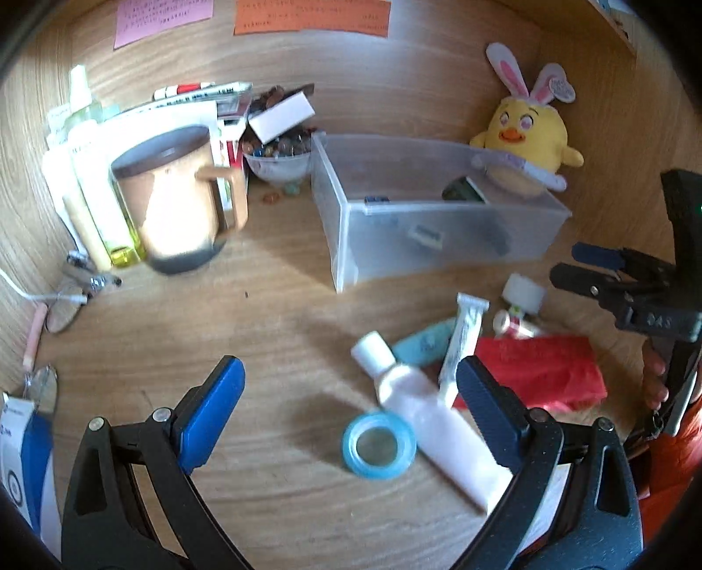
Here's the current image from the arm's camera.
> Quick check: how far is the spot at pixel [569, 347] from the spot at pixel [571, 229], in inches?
12.8 in or so.
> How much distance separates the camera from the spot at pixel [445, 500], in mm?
It's roughly 111 mm from the lens.
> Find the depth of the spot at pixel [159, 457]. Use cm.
Somewhere near 4.4 cm.
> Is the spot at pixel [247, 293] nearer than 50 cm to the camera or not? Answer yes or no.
yes
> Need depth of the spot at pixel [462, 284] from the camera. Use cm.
23.1 cm, roughly.
